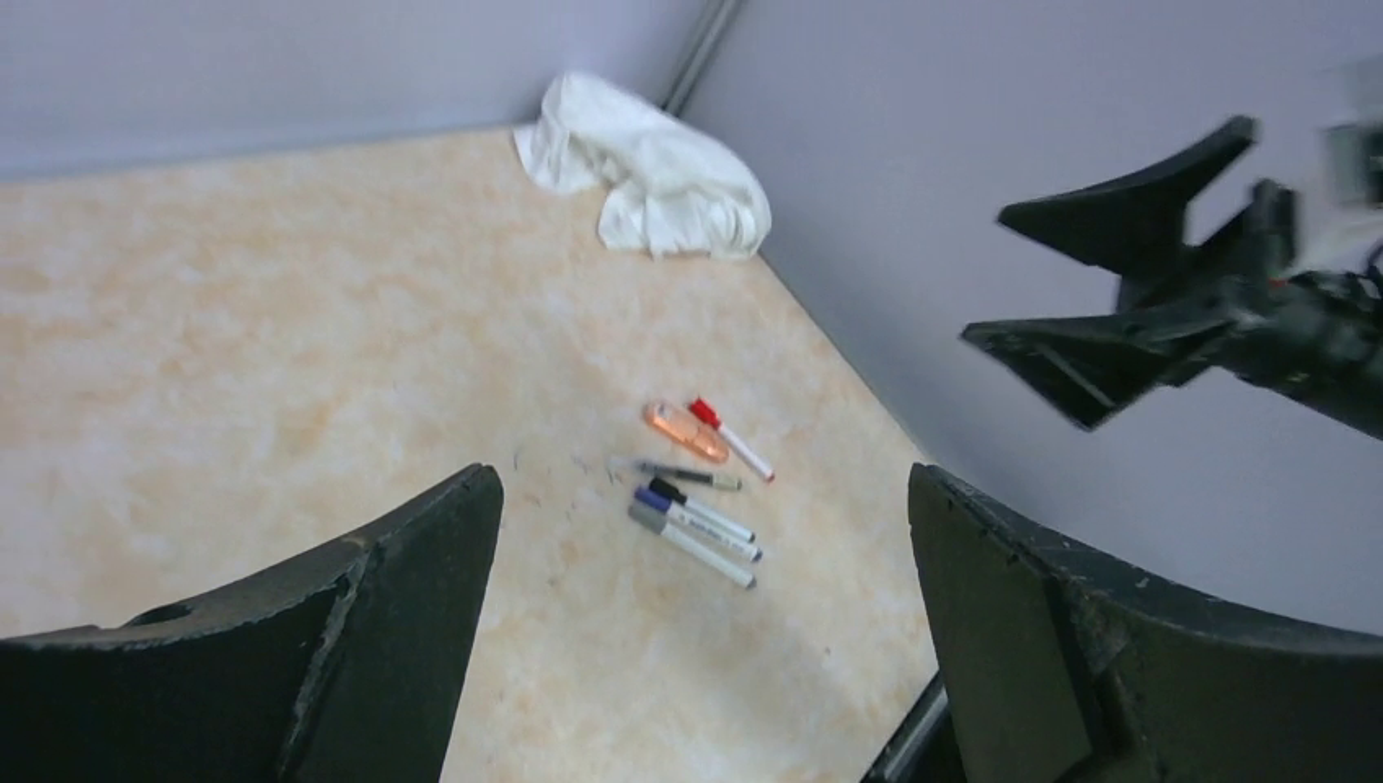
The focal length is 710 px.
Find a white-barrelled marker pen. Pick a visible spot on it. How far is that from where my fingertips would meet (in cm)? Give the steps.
Where the fingertips would meet: at (703, 483), depth ≈ 14.9 cm
White-barrelled marker pen: at (641, 513), depth ≈ 58.2 cm
Ahead = object depth − fingertip depth = 58.2 − 14.9 = 43.3 cm
Right of the fingertips ≈ -5.1 cm
Down from the fingertips ≈ 8.1 cm
Straight-line distance = √(ahead² + right² + down²) = √(43.3² + (-5.1)² + 8.1²) = 44.3 cm
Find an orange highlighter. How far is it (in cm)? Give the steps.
Pixel: (669, 420)
Edges: (648, 406), (728, 453)
Span in pixels = √((728 − 648)² + (453 − 406)²) = 93 px
Physical span ≈ 8.6 cm
Depth = focal length × physical span / span in pixels = 710 × 8.6 / 93 = 65.7 cm
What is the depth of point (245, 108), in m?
0.573
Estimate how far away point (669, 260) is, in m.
0.770
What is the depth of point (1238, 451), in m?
0.663
